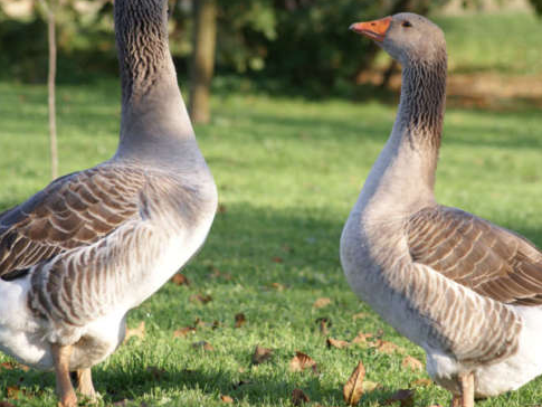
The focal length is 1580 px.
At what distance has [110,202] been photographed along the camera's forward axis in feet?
27.5

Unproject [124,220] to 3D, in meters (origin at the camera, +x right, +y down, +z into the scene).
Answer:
(-0.77, 0.09, 8.32)

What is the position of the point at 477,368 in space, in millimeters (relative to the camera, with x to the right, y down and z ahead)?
(1126, 898, 8584)

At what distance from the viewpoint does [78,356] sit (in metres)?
8.59

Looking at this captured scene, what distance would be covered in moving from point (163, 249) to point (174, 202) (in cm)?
30

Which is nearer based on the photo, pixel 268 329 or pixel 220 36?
pixel 268 329

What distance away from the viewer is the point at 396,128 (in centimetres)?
932

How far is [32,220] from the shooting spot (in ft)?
27.5

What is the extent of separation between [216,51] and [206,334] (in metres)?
29.2

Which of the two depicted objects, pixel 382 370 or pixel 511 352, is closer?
pixel 511 352

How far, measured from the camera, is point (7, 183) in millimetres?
20668

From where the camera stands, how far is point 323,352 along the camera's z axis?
35.0ft

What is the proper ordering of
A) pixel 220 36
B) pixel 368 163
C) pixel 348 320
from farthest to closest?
pixel 220 36 > pixel 368 163 > pixel 348 320

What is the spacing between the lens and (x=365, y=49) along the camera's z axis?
44.6 metres

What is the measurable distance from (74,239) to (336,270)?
23.9 ft

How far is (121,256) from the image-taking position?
8.22 meters

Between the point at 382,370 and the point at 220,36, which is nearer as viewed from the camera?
the point at 382,370

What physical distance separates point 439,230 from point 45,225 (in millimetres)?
2141

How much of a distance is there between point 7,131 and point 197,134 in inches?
149

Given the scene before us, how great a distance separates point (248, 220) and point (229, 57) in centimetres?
2276

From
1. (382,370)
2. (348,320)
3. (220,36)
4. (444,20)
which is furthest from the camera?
(444,20)

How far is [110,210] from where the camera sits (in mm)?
8318

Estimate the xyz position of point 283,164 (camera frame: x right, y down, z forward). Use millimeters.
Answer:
(203, -637, 26077)
